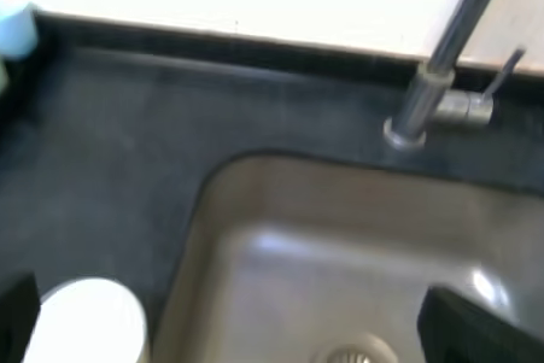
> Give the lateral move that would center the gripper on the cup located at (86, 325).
left 0.090m
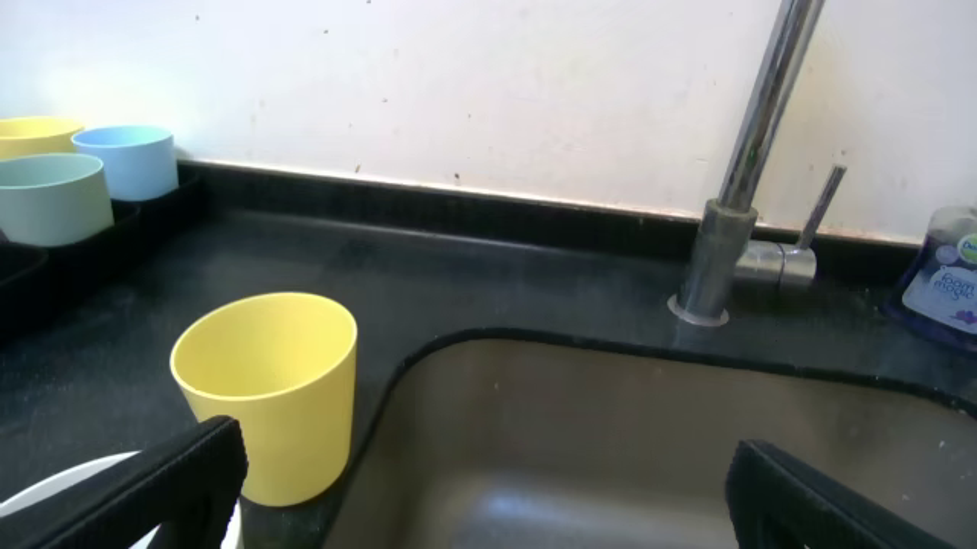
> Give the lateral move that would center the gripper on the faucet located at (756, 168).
right 0.186m
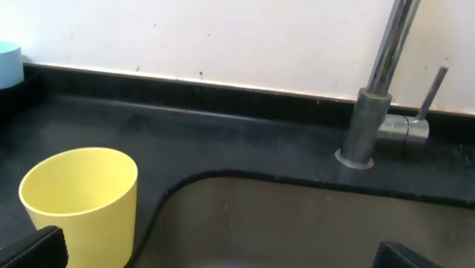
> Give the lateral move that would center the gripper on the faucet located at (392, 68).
right 0.187m
